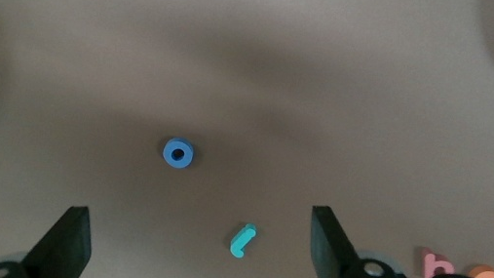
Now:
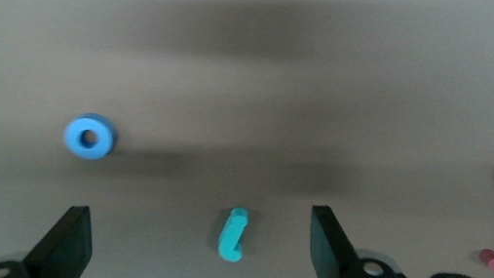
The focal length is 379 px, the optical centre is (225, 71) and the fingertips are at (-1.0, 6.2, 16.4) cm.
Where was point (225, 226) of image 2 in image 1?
[239, 233]
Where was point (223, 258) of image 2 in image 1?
[232, 254]
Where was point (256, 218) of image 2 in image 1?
[260, 233]
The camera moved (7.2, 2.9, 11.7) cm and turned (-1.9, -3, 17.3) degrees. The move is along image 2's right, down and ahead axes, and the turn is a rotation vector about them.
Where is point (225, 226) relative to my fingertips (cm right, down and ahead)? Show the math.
In image 1: (239, 233)
Lens distortion: small
With the camera's turn undone = (239, 233) rotated by (1.9, 3, -17.3) degrees = (304, 205)
Disparity in x = 304 - 225 = 79 px
Pixels from centre = 304 - 225 = 79 px
Depth = (focal length * move right - pixels from centre * move ahead) / disparity = (379 * 7.2 - 79 * 11.7) / 79 = (2728.8 - 924.3) / 79 = 1804.5 / 79 = 22.8 cm
Right of the camera = (x - centre x) * depth / focal length = (225 - 225) * 22.8 / 379 = 0.0 cm
Down from the camera = (y - centre y) * depth / focal length = (226 - 71) * 22.8 / 379 = 9.3 cm
Offset = (right, down, depth) - fingertips = (0.0, 9.3, 22.8) - (-1.0, 6.2, 16.4) = (1.0, 3.1, 6.4) cm
Between the fingers? no
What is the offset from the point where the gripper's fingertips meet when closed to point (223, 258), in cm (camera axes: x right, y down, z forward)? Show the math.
In image 1: (232, 254)
Lens distortion: small
With the camera's turn undone = (232, 254) rotated by (1.9, 3, -17.3) degrees = (303, 227)
Disparity in x = 303 - 223 = 80 px
Pixels from centre = 303 - 225 = 78 px
Depth = (focal length * move right - pixels from centre * move ahead) / disparity = (379 * 7.2 - 78 * 11.7) / 80 = (2728.8 - 912.6) / 80 = 1816.2 / 80 = 22.7 cm
Right of the camera = (x - centre x) * depth / focal length = (223 - 225) * 22.7 / 379 = -0.1 cm
Down from the camera = (y - centre y) * depth / focal length = (258 - 71) * 22.7 / 379 = 11.2 cm
Offset = (right, down, depth) - fingertips = (-0.1, 11.2, 22.7) - (-1.0, 6.2, 16.4) = (0.9, 5.0, 6.3) cm
Between the fingers? no
